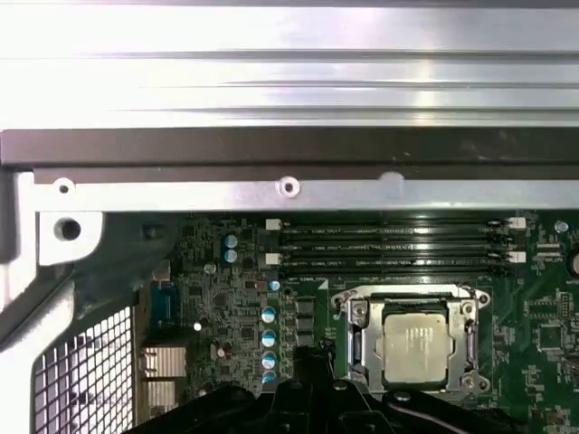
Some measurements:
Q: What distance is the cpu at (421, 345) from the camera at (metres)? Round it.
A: 0.22 m.
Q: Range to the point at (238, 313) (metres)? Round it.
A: 0.23 m.
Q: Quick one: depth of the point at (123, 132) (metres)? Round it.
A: 0.08 m.
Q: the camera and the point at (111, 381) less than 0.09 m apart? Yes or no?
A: No.
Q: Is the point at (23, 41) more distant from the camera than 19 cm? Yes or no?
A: Yes.
